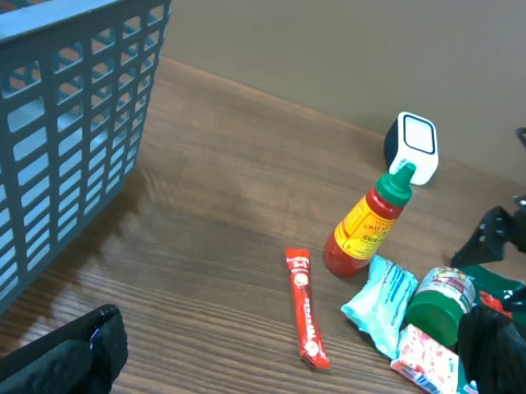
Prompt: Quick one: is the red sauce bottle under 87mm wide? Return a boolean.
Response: true

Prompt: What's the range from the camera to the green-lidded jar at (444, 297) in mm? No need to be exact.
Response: The green-lidded jar at (444, 297) appears at a camera distance of 440mm.

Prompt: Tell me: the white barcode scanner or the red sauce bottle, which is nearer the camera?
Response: Comparing how far the white barcode scanner and the red sauce bottle are from the camera, the nearer is the red sauce bottle.

